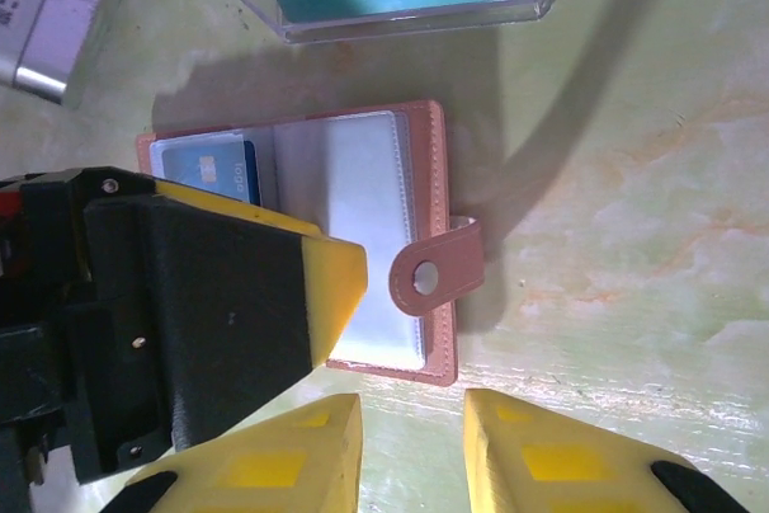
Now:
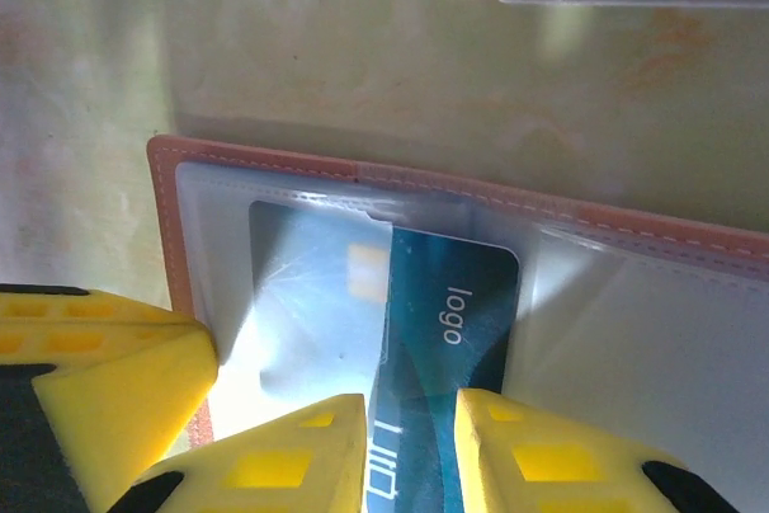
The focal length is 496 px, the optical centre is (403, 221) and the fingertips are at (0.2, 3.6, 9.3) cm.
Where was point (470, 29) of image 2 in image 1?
[278, 57]
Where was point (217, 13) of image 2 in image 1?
[178, 64]
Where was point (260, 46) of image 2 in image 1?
[197, 76]
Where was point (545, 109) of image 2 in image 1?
[308, 85]
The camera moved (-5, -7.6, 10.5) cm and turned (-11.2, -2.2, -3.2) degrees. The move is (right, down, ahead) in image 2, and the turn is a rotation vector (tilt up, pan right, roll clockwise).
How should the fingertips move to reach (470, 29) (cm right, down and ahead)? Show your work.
Match in image 1: (278, 57)
Lens distortion: small
With the camera's turn undone = (278, 57) rotated by (11.2, 2.2, 3.2) degrees = (301, -64)
Shift in x = 301 - 470 = -169 px
Pixels from centre = 301 - 403 = -102 px
Depth = (focal length × move right - pixels from centre × move ahead) / shift = (496 × (-5) - (-102) × 10.5) / (-169) = (-2480 - (-1071)) / (-169) = -1409 / (-169) = 8.3 cm
Right of the camera = (x - centre x) × depth / focal length = (470 - 403) × 8.3 / 496 = 1.1 cm
Down from the camera = (y - centre y) × depth / focal length = (29 - 221) × 8.3 / 496 = -3.2 cm
From the fingertips = (right, down, depth) - fingertips = (1.1, -3.2, 8.3) - (0.2, 3.6, 9.3) = (0.9, -6.8, -1.0) cm
Would the fingertips close on that exact spot? no
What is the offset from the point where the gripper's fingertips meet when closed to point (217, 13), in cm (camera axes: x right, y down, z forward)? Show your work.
Match in image 1: (178, 64)
Lens distortion: small
With the camera's turn undone = (178, 64) rotated by (11.2, 2.2, 3.2) degrees = (194, -61)
Shift in y = -61 - 13 = -74 px
Pixels from centre = -61 - 221 = -282 px
Depth = (focal length × move down - pixels from centre × move ahead) / shift = (496 × (-7.6) - (-282) × 10.5) / (-74) = (-3769.6 - (-2961)) / (-74) = -808.6 / (-74) = 10.9 cm
Right of the camera = (x - centre x) × depth / focal length = (217 - 403) × 10.9 / 496 = -4.1 cm
Down from the camera = (y - centre y) × depth / focal length = (13 - 221) × 10.9 / 496 = -4.6 cm
From the fingertips = (right, down, depth) - fingertips = (-4.1, -4.6, 10.9) - (0.2, 3.6, 9.3) = (-4.3, -8.2, 1.6) cm
Would the fingertips close on that exact spot? no
